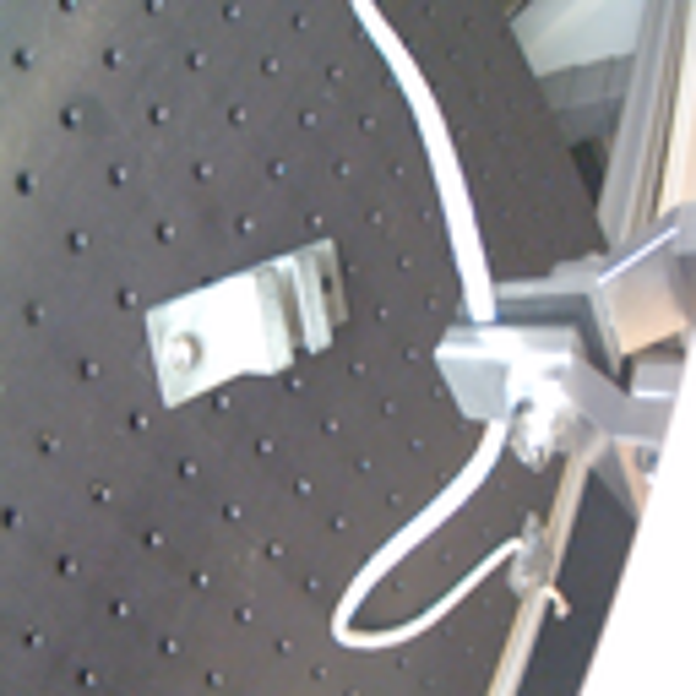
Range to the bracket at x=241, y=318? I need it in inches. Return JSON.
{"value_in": 8.6}
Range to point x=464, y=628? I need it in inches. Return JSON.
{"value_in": 12.8}
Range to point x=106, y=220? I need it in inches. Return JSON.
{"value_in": 7.8}
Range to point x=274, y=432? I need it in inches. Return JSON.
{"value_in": 9.6}
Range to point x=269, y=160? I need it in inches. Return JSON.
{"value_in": 9.5}
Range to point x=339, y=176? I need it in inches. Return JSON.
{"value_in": 10.4}
